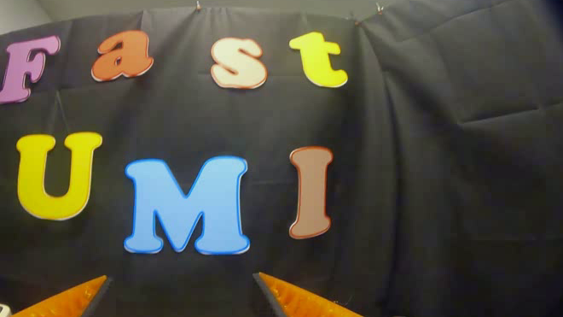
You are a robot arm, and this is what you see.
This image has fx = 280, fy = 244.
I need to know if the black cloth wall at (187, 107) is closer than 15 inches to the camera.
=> no
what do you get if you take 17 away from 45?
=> taking 17 away from 45 leaves 28.
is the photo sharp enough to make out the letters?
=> yes, the letters are clear and easy to read.
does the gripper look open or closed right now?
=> it looks open, with a clear gap between the two orange fingers.
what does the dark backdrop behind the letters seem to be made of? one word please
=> fabric
